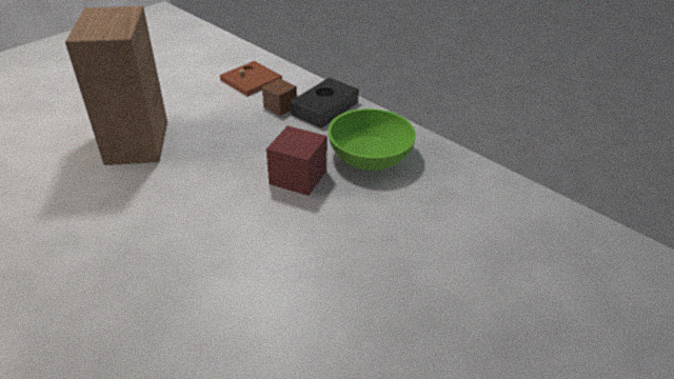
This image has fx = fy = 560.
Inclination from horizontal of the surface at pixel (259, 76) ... 0 degrees
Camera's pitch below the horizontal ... 40 degrees
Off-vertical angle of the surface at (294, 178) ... 0 degrees
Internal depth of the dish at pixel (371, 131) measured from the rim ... 2.9 centimetres
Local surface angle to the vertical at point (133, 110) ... 0 degrees
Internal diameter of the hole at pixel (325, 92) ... 2.6 centimetres
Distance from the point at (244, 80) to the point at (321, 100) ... 13.2 centimetres
